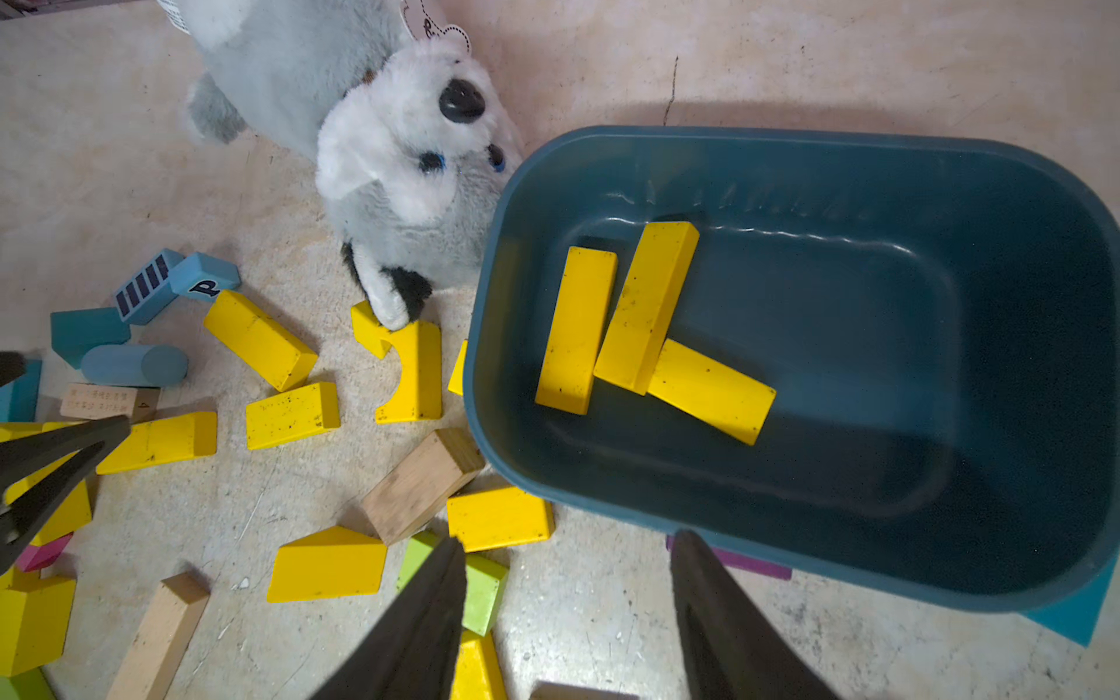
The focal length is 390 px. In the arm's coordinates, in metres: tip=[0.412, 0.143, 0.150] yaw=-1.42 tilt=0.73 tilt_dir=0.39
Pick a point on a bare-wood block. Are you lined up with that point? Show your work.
Bare-wood block: at (445, 462)
Where the gripper would land if lowered vertically: (601, 518)
Error right in the picture: about -0.090 m
Error up in the picture: about 0.019 m
Picture right, in the arm's axes = (cos(yaw), sin(yaw)) = (cos(-1.42), sin(-1.42)) = (0.150, -0.989)
Picture up, in the arm's axes = (-sin(yaw), cos(yaw)) = (0.989, 0.150)
Move = error right * picture right + error up * picture up = -0.090 * (0.150, -0.989) + 0.019 * (0.989, 0.150) = (0.005, 0.092) m
Target = tip + move = (0.412, 0.143) + (0.005, 0.092) = (0.417, 0.235) m
Length of the move = sqrt(0.005^2 + 0.092^2) = 0.092 m
Lined up (within 0.02 m)? 0.092 >= 0.02, so no
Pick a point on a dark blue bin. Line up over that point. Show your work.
Dark blue bin: at (900, 283)
Where the gripper would land if lowered vertically: (601, 518)
Error right in the picture: about 0.153 m
Error up in the picture: about 0.105 m
Picture right, in the arm's axes = (cos(yaw), sin(yaw)) = (cos(-1.42), sin(-1.42)) = (0.150, -0.989)
Picture up, in the arm's axes = (-sin(yaw), cos(yaw)) = (0.989, 0.150)
Move = error right * picture right + error up * picture up = 0.153 * (0.150, -0.989) + 0.105 * (0.989, 0.150) = (0.127, -0.136) m
Target = tip + move = (0.412, 0.143) + (0.127, -0.136) = (0.539, 0.007) m
Length of the move = sqrt(0.127^2 + (-0.136)^2) = 0.186 m
Already lined up (within 0.02 m)? 0.186 >= 0.02, so no
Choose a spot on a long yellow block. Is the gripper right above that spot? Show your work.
Long yellow block: at (667, 246)
Where the gripper would land if lowered vertically: (601, 518)
Error right in the picture: about 0.035 m
Error up in the picture: about 0.127 m
Picture right, in the arm's axes = (cos(yaw), sin(yaw)) = (cos(-1.42), sin(-1.42)) = (0.150, -0.989)
Picture up, in the arm's axes = (-sin(yaw), cos(yaw)) = (0.989, 0.150)
Move = error right * picture right + error up * picture up = 0.035 * (0.150, -0.989) + 0.127 * (0.989, 0.150) = (0.131, -0.016) m
Target = tip + move = (0.412, 0.143) + (0.131, -0.016) = (0.543, 0.127) m
Length of the move = sqrt(0.131^2 + (-0.016)^2) = 0.132 m
Lined up (within 0.02 m)? 0.132 >= 0.02, so no
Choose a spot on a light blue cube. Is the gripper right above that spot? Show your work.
Light blue cube: at (204, 275)
Where the gripper would land if lowered vertically: (601, 518)
Error right in the picture: about -0.291 m
Error up in the picture: about 0.138 m
Picture right, in the arm's axes = (cos(yaw), sin(yaw)) = (cos(-1.42), sin(-1.42)) = (0.150, -0.989)
Picture up, in the arm's axes = (-sin(yaw), cos(yaw)) = (0.989, 0.150)
Move = error right * picture right + error up * picture up = -0.291 * (0.150, -0.989) + 0.138 * (0.989, 0.150) = (0.093, 0.308) m
Target = tip + move = (0.412, 0.143) + (0.093, 0.308) = (0.505, 0.451) m
Length of the move = sqrt(0.093^2 + 0.308^2) = 0.322 m
Lined up (within 0.02 m)? 0.322 >= 0.02, so no
